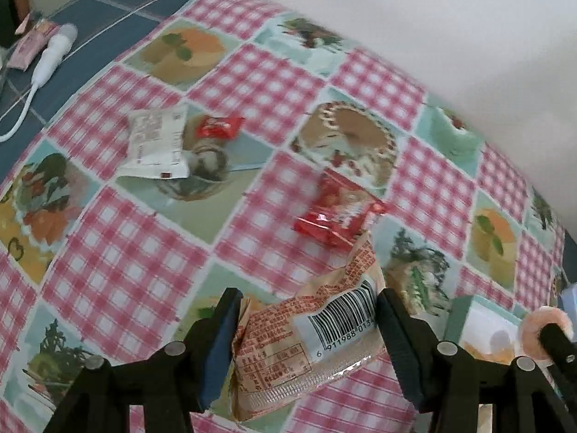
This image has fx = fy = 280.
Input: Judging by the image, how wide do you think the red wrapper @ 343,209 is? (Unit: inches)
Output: 2.0 in.
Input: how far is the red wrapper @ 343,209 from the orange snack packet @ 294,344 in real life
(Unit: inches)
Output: 5.8 in.
